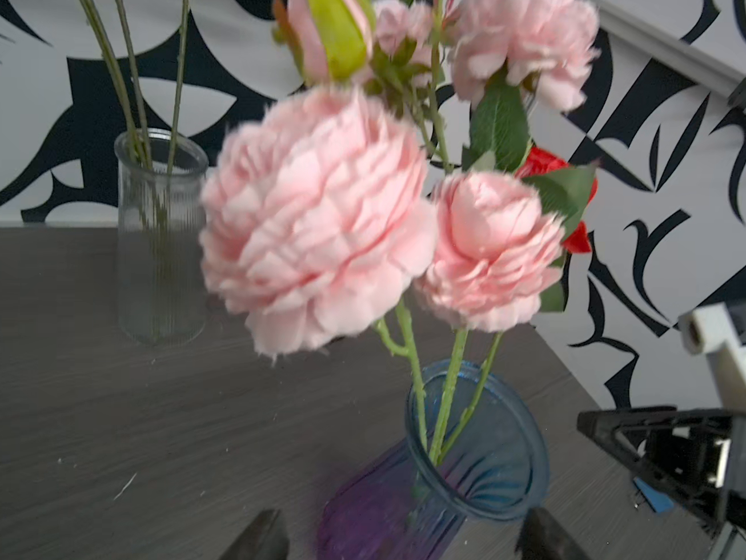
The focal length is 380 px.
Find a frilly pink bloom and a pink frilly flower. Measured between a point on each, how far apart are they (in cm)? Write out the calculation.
Frilly pink bloom: at (490, 273), depth ~ 15.9 cm
Pink frilly flower: at (532, 27), depth ~ 17.5 cm
Gap in the image plane ~ 10.9 cm
Depth gap = 17.5 - 15.9 = 1.6 cm
Total distance = sqrt(gap in the image plane**2 + depth gap**2) = sqrt(10.9**2 + 1.6**2) = 11.0 cm
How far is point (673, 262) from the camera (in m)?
0.631
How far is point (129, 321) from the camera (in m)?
0.405
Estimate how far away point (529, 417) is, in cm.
26.6
